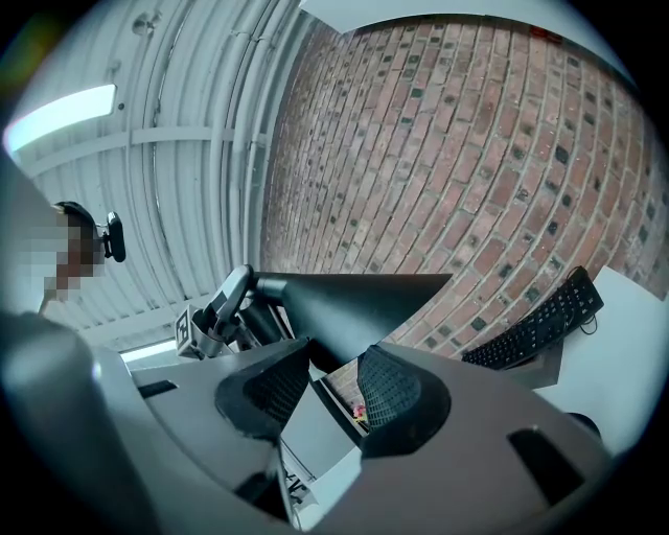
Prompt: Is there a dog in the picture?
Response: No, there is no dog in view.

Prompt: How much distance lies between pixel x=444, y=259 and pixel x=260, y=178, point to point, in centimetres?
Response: Approximately 147.8 cm

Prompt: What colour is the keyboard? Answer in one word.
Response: Black

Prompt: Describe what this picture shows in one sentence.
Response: A fisheye view, turned on its side, shows a gripper with dark textured fingertips in a room with a brick wall, a white ceiling, a black keyboard and a person whose face is pixelated.

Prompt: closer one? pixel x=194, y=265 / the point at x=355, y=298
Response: The point at x=355, y=298

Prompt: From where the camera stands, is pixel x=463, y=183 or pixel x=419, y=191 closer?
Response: Pixel x=463, y=183

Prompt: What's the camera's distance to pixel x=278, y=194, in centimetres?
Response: Approximately 106.5 cm

